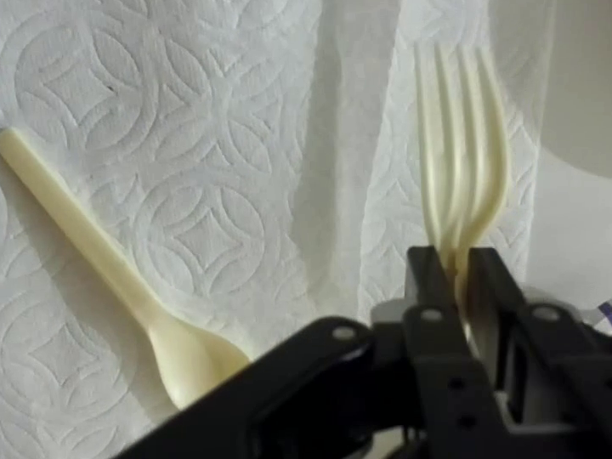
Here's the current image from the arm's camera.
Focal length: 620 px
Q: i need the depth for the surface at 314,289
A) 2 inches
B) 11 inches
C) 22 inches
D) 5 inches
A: B
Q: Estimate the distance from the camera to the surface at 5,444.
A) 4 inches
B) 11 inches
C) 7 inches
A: B
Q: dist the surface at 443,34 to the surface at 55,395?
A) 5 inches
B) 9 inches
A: B
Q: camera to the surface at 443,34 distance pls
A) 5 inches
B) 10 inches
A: B
